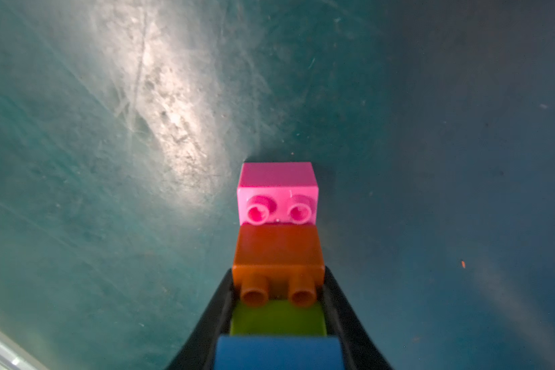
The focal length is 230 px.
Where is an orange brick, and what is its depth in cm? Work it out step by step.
Position in the image: (279, 264)
Endpoints: (233, 265), (324, 265)
Apparent span = 324 − 233 = 91 px
Physical span ≈ 3.1 cm
Depth = focal length × physical span ÷ apparent span = 230 × 3.1 ÷ 91 = 7.8 cm
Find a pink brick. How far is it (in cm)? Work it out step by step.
Position in the image: (276, 187)
Endpoints: (237, 194), (317, 192)
Apparent span = √((317 − 237)² + (194 − 192)²) = 80 px
Physical span ≈ 3.0 cm
Depth = focal length × physical span ÷ apparent span = 230 × 3.0 ÷ 80 = 8.6 cm
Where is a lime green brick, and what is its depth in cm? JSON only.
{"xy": [263, 318], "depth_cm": 7.5}
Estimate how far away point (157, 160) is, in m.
0.10
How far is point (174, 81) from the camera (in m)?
0.09
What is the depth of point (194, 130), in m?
0.10
